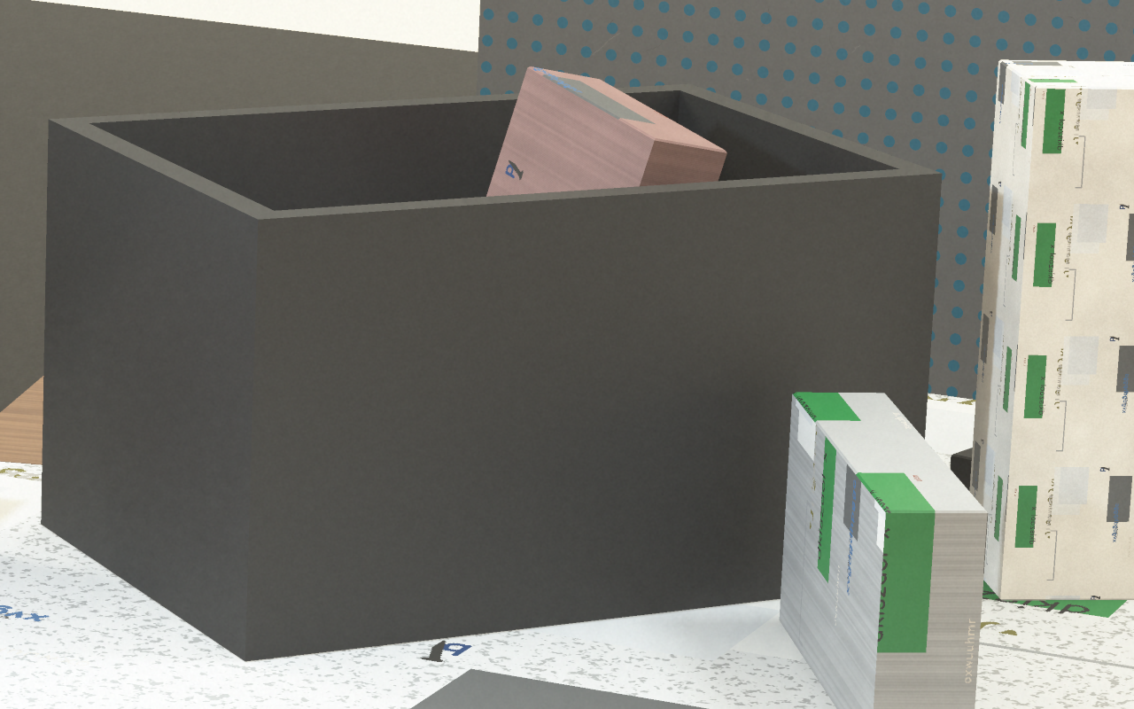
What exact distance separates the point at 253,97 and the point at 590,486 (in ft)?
15.63

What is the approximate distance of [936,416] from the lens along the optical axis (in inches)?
85.36

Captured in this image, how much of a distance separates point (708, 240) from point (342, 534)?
186 mm

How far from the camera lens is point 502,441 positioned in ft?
5.86

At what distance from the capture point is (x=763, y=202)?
181.8 cm

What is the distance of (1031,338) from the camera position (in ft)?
6.08

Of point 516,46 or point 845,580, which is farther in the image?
point 516,46

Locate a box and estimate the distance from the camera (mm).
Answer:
(880,558), 1657 mm

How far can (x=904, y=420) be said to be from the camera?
5.828 ft

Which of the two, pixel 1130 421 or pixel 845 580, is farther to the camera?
pixel 1130 421

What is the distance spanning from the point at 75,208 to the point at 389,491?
196 mm

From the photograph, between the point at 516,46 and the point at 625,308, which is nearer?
the point at 625,308

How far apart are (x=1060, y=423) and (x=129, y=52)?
5.07 metres

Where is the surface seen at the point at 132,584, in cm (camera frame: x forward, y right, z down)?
(184.2, -17.2, 9.1)

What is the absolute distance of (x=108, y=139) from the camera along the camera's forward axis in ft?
6.06

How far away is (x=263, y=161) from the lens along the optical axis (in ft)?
6.30

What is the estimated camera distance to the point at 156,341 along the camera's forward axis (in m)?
1.80

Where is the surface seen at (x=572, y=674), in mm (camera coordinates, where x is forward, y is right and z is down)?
(1756, 2, 121)
